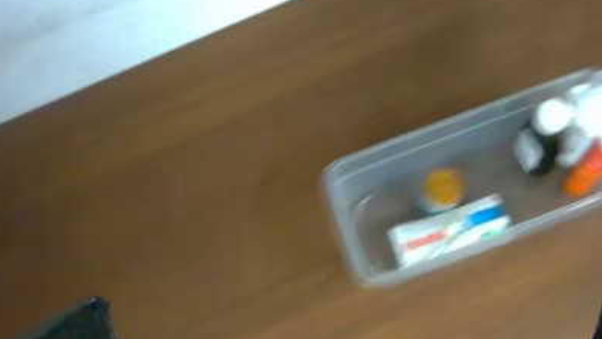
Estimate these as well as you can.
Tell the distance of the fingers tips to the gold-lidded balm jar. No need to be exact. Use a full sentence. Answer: The separation between the fingertips and the gold-lidded balm jar measures 447 millimetres.
